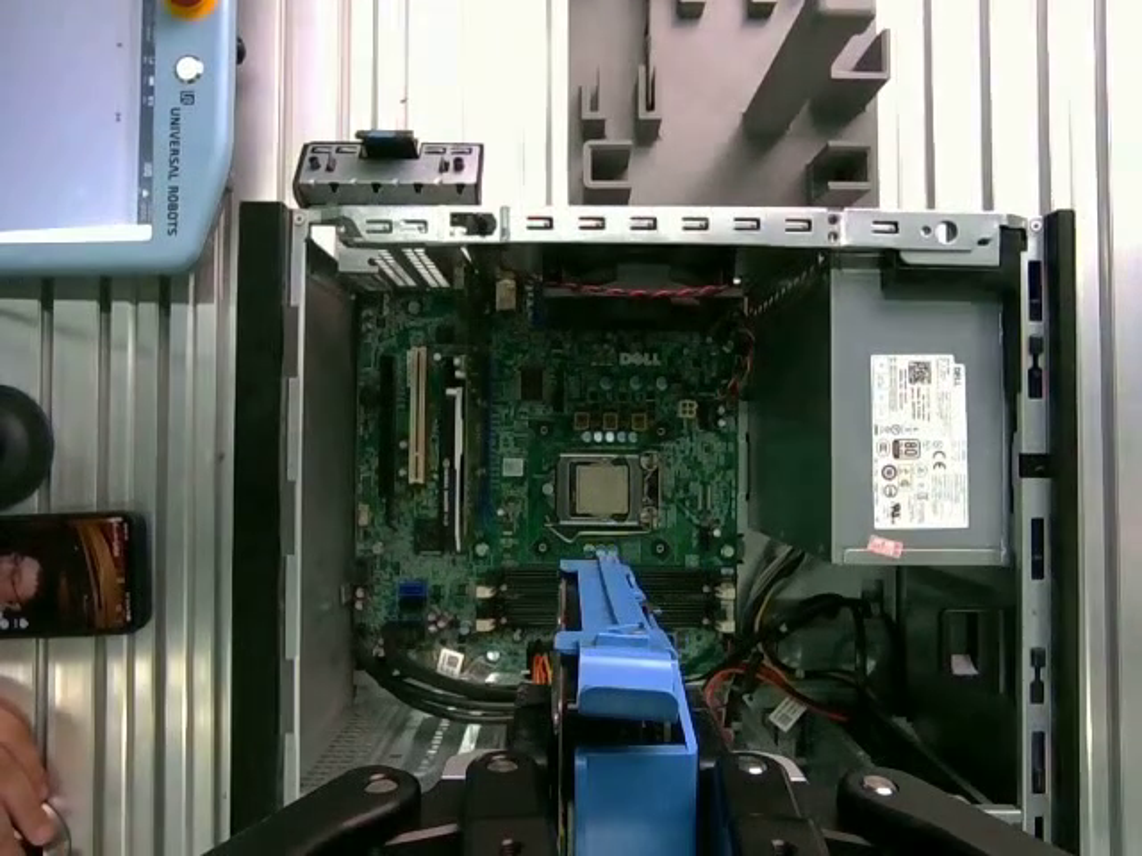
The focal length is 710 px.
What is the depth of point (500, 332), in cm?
45.2
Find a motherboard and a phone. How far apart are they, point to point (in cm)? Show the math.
Motherboard: at (529, 441), depth ~ 45.0 cm
Phone: at (74, 569), depth ~ 45.0 cm
Gap in the image plane ~ 30.6 cm
Depth gap = 45.0 - 45.0 = 0.0 cm
Total distance = sqrt(gap in the image plane**2 + depth gap**2) = sqrt(30.6**2 + 0.0**2) = 30.6 cm
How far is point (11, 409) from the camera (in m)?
0.46
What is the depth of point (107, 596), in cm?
45.0
